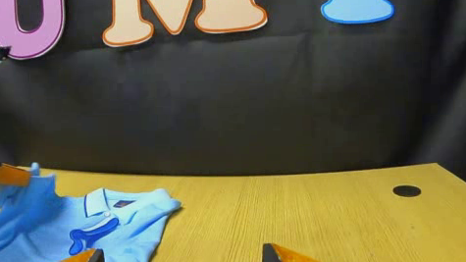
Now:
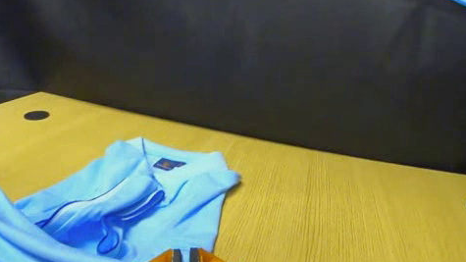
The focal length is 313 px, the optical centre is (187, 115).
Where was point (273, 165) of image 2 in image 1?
[211, 192]
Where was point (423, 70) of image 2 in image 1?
[325, 89]
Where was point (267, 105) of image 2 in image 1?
[200, 146]
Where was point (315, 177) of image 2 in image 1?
[245, 195]
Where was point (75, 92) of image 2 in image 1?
[47, 163]
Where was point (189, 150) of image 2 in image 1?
[142, 192]
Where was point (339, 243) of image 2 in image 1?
[260, 238]
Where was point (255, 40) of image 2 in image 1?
[178, 96]
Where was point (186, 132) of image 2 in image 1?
[140, 181]
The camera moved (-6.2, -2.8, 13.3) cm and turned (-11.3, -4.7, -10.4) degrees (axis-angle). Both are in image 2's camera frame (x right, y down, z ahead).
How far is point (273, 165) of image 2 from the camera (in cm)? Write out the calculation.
Same point in image 1: (211, 192)
Lens distortion: too large to triangulate
Estimated depth ~ 47.5 cm
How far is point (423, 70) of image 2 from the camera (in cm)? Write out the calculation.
Same point in image 1: (325, 89)
Lens distortion: too large to triangulate
Estimated depth ~ 43.1 cm
